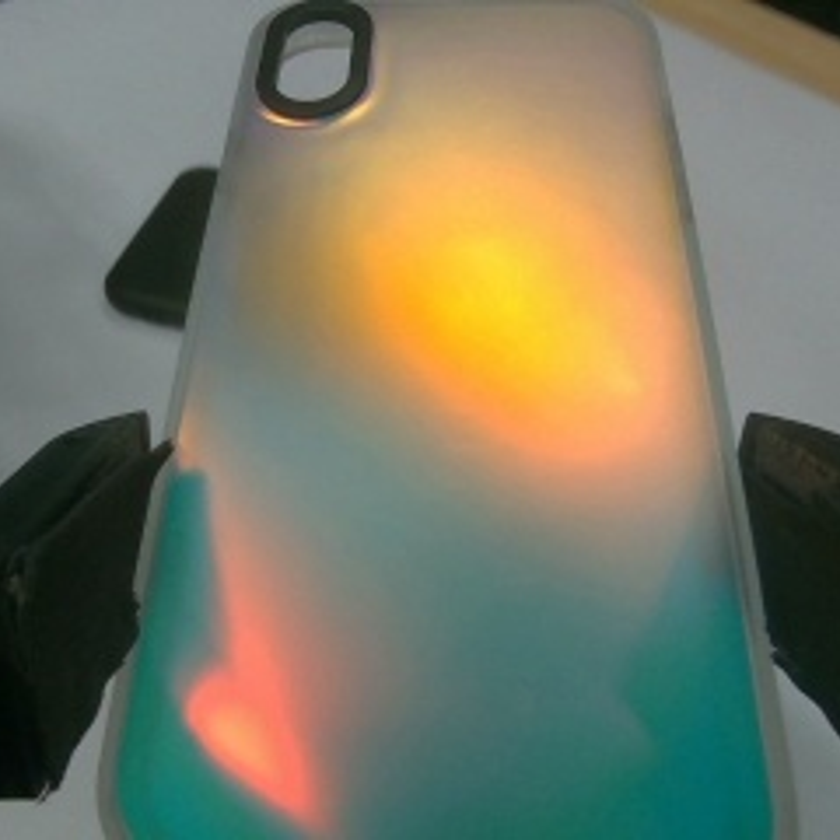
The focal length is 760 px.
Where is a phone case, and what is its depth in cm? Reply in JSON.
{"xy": [453, 649], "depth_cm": 7.5}
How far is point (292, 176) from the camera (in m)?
0.102
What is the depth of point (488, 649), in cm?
7.5
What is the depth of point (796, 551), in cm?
7.6
